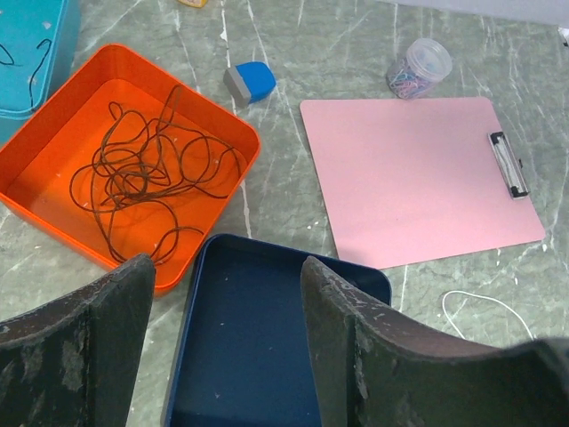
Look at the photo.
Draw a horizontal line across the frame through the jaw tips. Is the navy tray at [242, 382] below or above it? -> below
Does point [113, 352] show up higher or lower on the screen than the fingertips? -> lower
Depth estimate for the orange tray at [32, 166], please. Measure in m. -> 0.369
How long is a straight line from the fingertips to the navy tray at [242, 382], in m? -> 0.251
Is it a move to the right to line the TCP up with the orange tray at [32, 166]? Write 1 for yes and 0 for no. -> 0
